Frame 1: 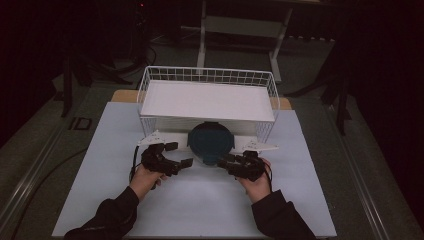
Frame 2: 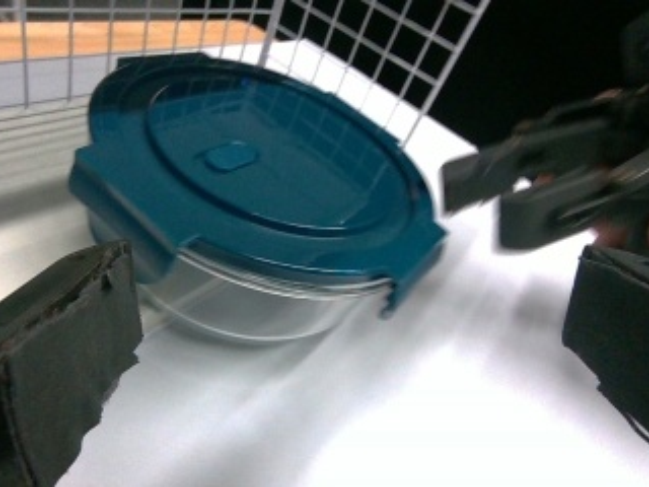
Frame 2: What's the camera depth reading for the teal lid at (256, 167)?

Close to 17.9 cm.

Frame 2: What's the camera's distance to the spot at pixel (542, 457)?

Somewhere near 22.6 cm.

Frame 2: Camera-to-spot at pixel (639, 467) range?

Roughly 24.7 cm.

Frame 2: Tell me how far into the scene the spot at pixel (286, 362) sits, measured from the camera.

20.7 cm, roughly.

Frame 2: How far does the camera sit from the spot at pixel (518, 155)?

Roughly 21.2 cm.

